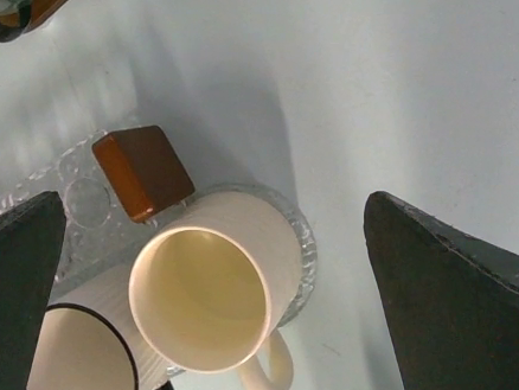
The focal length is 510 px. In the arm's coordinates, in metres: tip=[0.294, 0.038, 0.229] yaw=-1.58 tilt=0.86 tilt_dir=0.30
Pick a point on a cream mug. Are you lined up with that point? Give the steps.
Cream mug: at (210, 298)
Where the gripper would land, going straight down: (320, 141)
Error right in the picture ≈ -0.078 m
Error up in the picture ≈ -0.120 m
Picture right, in the arm's axes = (cos(yaw), sin(yaw)) = (cos(-1.58), sin(-1.58)) = (-0.009, -1.000)
Picture up, in the arm's axes = (-sin(yaw), cos(yaw)) = (1.000, -0.009)
Move = error right × picture right + error up × picture up = -0.078 × (-0.009, -1.000) + (-0.120) × (1.000, -0.009) = (-0.119, 0.079) m
Goal = tip + move = (0.294, 0.038) + (-0.119, 0.079) = (0.175, 0.117) m
Length of the move = √((-0.119)² + 0.079²) = 0.143 m
Lined up (within 0.02 m)? 0.143 ≥ 0.02, so no
